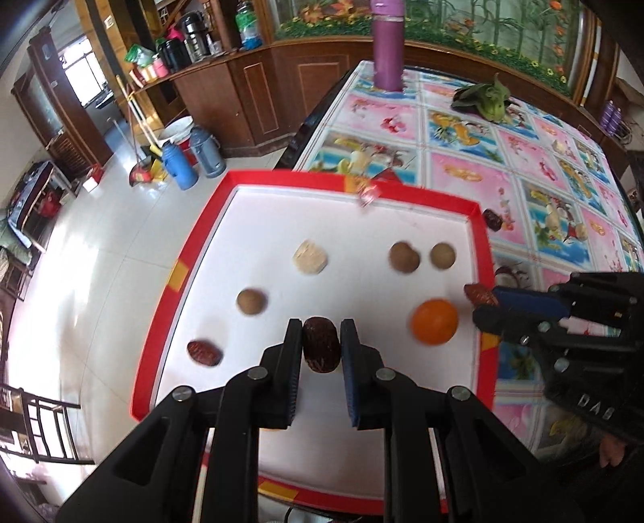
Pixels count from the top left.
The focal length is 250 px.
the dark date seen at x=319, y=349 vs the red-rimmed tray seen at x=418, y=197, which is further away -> The red-rimmed tray.
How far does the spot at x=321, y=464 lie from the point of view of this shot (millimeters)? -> 133 millimeters.
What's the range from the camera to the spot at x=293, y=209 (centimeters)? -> 24.1 centimeters.
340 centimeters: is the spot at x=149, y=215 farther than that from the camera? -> No.
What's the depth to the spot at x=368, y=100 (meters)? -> 0.372 meters.
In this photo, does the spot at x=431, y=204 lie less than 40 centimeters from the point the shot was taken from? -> Yes.
